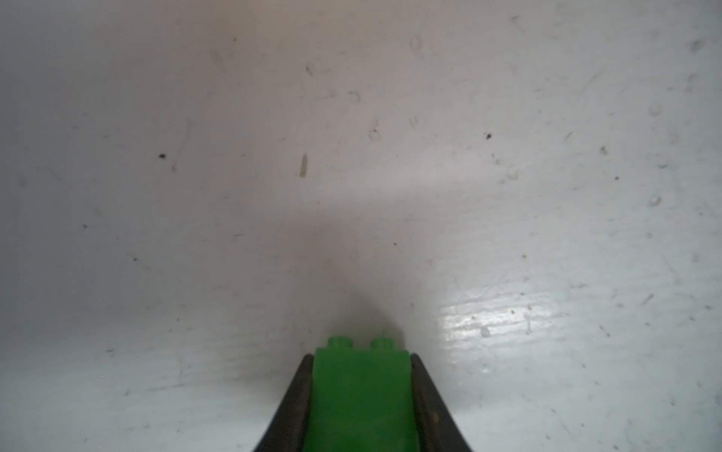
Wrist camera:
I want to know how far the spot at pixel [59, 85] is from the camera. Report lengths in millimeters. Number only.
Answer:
98
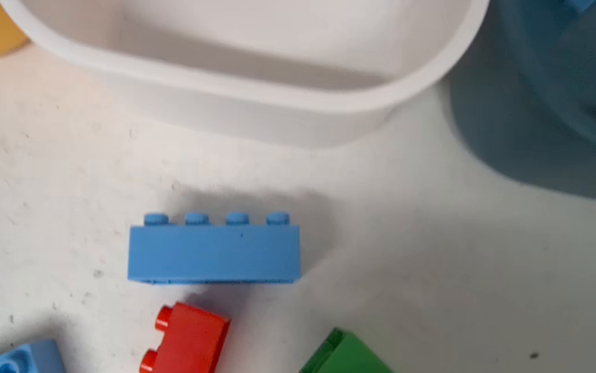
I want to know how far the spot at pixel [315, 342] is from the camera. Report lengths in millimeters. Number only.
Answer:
163
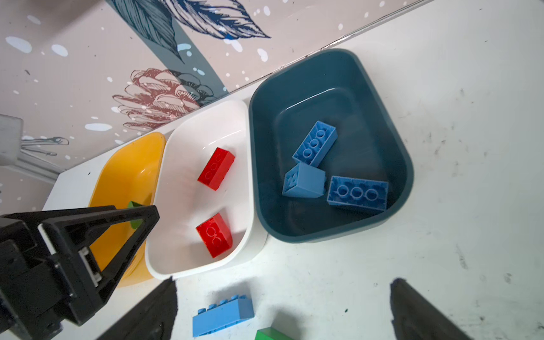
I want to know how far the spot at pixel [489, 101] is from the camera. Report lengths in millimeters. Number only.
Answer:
240
